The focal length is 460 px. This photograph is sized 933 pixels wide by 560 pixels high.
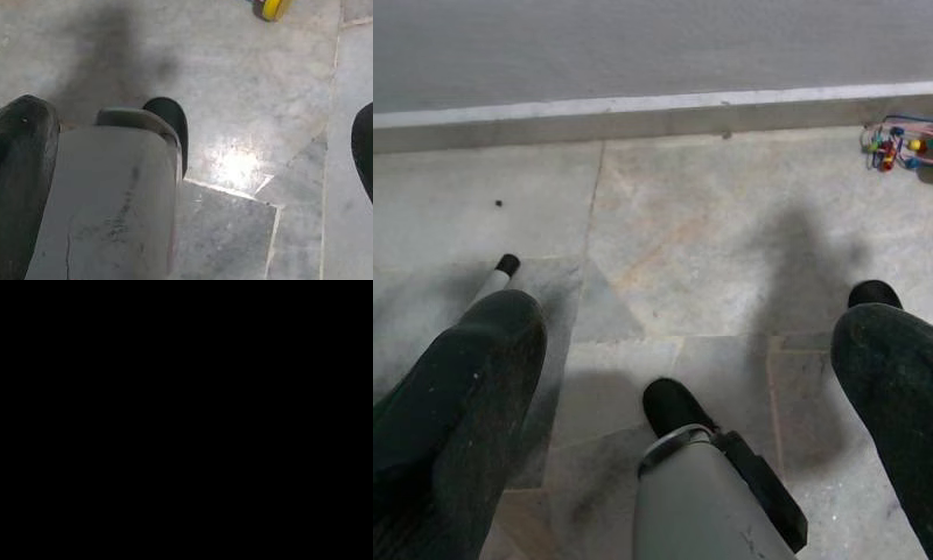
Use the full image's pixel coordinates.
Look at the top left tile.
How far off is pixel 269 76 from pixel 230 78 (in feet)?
0.174

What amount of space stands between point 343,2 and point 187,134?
27.3 centimetres

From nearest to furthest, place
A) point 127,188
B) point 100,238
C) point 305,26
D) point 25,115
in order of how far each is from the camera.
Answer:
point 25,115 < point 100,238 < point 127,188 < point 305,26

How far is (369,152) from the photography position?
0.097m

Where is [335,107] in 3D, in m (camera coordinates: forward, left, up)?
(0.623, -0.197, 0.044)

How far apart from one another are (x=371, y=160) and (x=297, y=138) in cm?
54.0

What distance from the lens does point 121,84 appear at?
2.040ft

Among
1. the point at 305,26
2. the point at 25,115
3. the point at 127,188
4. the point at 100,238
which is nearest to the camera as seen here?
the point at 25,115

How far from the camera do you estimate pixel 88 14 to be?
616mm

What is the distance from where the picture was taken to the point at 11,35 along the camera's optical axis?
24.39 inches

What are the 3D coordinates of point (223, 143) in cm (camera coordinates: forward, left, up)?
(62.6, -4.9, -0.5)

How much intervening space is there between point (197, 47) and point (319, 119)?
188 mm

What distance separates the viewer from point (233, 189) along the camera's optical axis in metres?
0.630

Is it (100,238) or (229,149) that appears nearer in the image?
(100,238)

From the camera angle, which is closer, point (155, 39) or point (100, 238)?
point (100, 238)

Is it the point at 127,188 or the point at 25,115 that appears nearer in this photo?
the point at 25,115

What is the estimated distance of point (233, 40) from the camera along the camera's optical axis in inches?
24.25

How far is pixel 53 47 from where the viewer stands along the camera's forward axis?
0.620 m

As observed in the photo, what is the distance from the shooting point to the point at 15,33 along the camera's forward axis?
0.620 m

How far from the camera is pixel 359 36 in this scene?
0.616m

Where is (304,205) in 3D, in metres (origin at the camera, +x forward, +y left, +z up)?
(0.631, -0.155, -0.085)

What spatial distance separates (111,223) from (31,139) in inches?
2.45

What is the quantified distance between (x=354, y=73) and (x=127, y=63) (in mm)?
304
